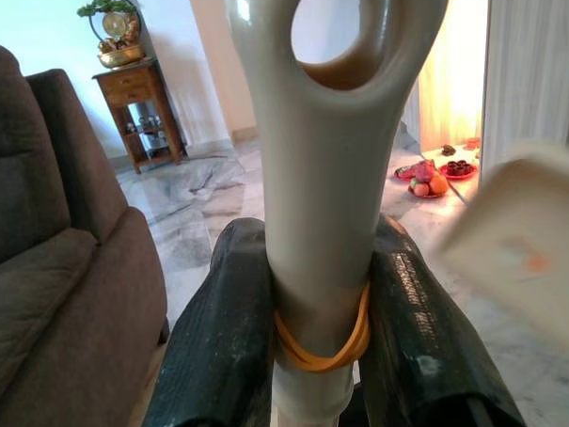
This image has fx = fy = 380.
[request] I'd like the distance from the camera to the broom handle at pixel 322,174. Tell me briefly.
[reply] Around 0.060 m.
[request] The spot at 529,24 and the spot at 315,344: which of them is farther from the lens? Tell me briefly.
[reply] The spot at 529,24, it's more distant.
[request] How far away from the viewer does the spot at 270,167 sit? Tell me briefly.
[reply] Looks like 0.063 m.
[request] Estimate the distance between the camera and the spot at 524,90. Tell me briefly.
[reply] It's roughly 1.030 m from the lens.
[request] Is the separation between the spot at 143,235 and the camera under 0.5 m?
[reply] No.
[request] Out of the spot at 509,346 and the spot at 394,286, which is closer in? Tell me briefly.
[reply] The nearer one is the spot at 394,286.
